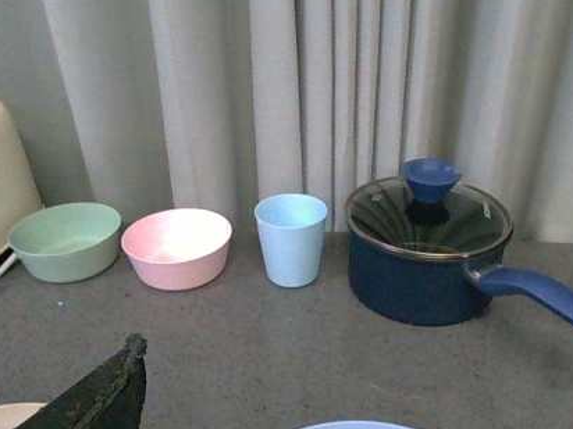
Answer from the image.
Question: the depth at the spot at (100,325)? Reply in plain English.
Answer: That's 53.8cm.

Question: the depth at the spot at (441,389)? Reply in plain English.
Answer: That's 44.8cm.

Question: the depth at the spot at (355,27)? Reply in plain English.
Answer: That's 56.0cm.

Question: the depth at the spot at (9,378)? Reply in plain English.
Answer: That's 48.0cm.

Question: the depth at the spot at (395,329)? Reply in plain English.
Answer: That's 51.8cm.

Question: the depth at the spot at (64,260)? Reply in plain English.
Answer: That's 58.3cm.

